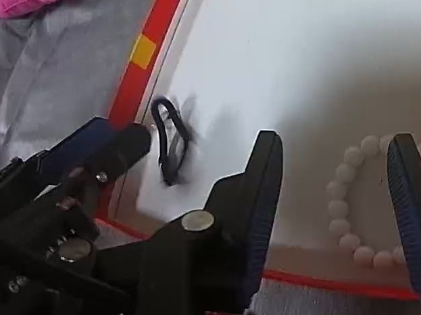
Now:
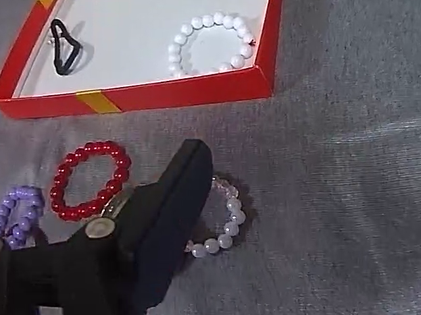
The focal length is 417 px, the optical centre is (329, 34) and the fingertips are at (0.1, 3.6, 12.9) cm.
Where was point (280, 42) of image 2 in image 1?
out of view
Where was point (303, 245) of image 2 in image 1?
out of view
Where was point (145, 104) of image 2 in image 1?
[298, 280]
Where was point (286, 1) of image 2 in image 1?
out of view
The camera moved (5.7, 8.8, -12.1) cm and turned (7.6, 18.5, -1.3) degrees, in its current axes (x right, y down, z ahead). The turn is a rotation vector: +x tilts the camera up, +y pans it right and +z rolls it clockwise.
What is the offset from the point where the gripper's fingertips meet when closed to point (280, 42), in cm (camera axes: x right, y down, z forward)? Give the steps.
Match in image 1: out of view, so can't triangulate
Depth by eye ≈ 28.9 cm
Right of the camera = (x - centre x) × depth / focal length = (280 - 329) × 28.9 / 417 = -3.4 cm
Down from the camera = (y - centre y) × depth / focal length = (42 - 34) × 28.9 / 417 = 0.6 cm
Offset = (right, down, depth) - fingertips = (-3.4, 0.6, 28.9) - (0.1, 3.6, 12.9) = (-3.5, -3.0, 16.0) cm
Is that point where the fingertips would close? no
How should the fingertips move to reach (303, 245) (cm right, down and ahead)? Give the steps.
Match in image 1: out of view, so can't triangulate
Depth by eye ≈ 19.1 cm
Right of the camera ≈ -1.3 cm
Down from the camera ≈ 10.6 cm
Offset = (right, down, depth) - fingertips = (-1.3, 10.6, 19.1) - (0.1, 3.6, 12.9) = (-1.4, 7.0, 6.2) cm
Is that point where the fingertips would close? no
